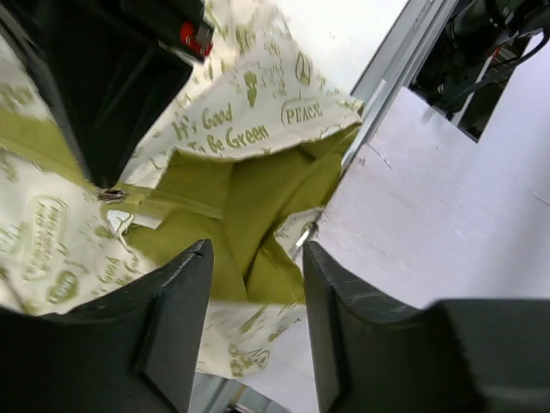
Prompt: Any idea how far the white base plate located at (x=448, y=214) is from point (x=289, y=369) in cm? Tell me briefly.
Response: Somewhere around 25.7 cm.

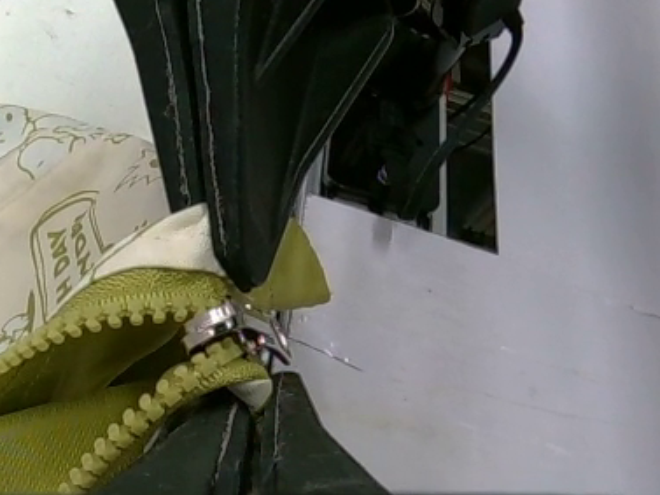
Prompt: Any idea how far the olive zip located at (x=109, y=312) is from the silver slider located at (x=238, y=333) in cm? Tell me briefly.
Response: Somewhere around 2.4 cm.

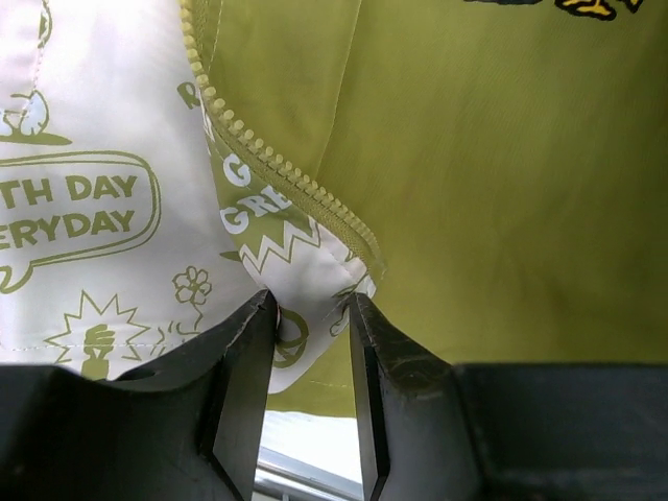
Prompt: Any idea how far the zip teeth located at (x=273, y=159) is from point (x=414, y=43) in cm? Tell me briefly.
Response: Somewhere around 6.1 cm.

